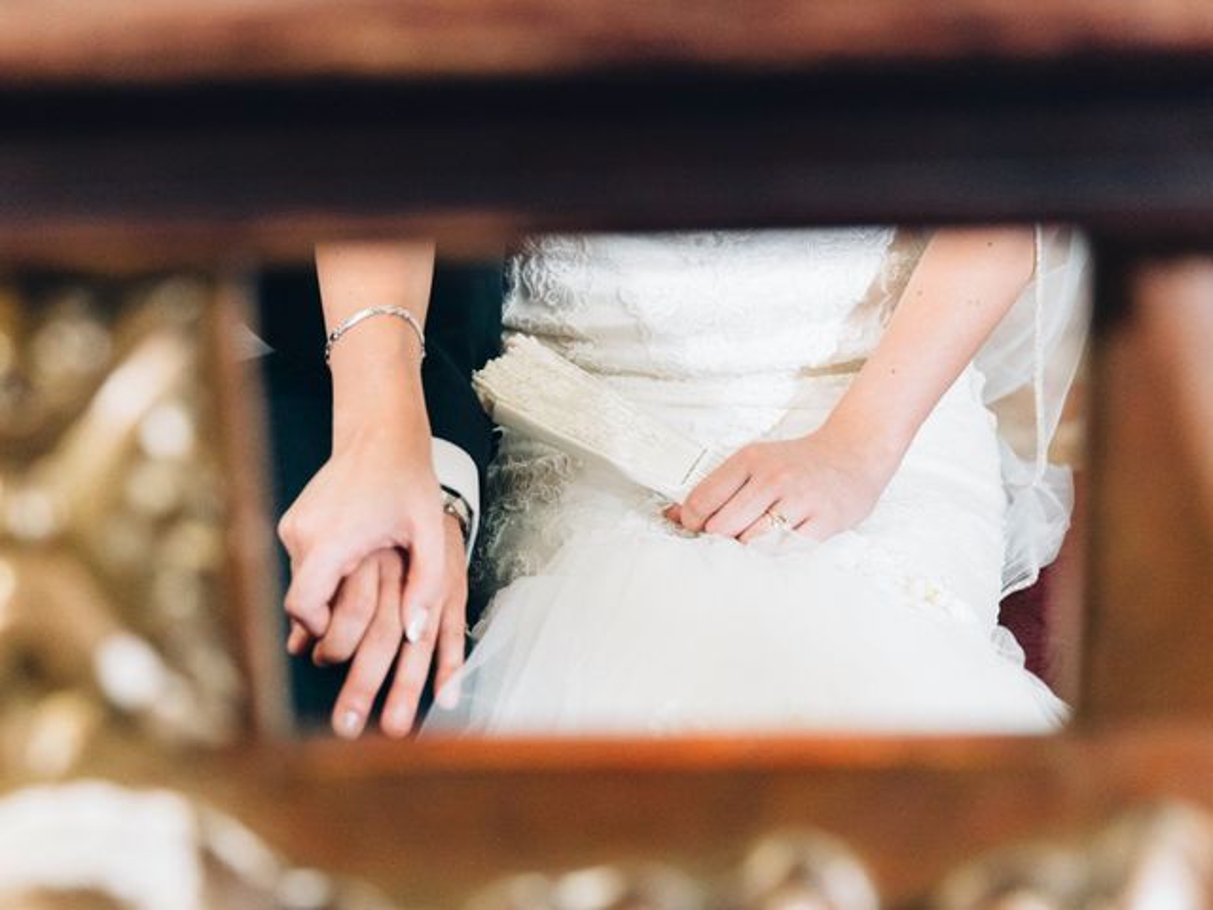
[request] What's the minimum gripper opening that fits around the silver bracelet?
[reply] Looks like 0.2 feet.
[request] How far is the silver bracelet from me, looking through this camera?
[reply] It's roughly 4.0 feet from the lens.
